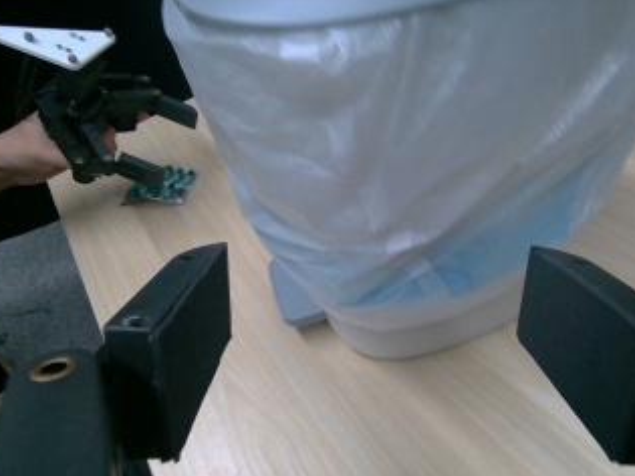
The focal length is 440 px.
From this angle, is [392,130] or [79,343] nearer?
[392,130]

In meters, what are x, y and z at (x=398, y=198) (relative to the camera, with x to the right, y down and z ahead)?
(0.033, -0.016, 0.176)

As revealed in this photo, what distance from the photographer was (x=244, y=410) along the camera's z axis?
0.31 meters

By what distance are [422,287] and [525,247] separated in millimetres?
55

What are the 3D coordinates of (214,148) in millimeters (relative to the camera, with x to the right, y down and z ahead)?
(-126, -111, 546)

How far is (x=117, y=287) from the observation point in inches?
16.41

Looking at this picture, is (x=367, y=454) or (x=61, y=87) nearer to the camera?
(x=367, y=454)

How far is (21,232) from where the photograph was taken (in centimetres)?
131.4

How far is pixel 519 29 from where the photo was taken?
13.8cm

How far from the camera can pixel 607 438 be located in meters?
0.07

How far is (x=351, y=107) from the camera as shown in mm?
150

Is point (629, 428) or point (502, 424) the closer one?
point (629, 428)

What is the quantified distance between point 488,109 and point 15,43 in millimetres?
375

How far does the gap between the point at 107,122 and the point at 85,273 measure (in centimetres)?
15.2

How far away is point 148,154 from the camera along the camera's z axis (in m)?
0.57

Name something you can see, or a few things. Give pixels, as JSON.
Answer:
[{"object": "clear plastic liner", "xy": [430, 166]}, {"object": "small flat greenish packet", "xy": [170, 190]}]

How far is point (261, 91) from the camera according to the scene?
15.6 cm
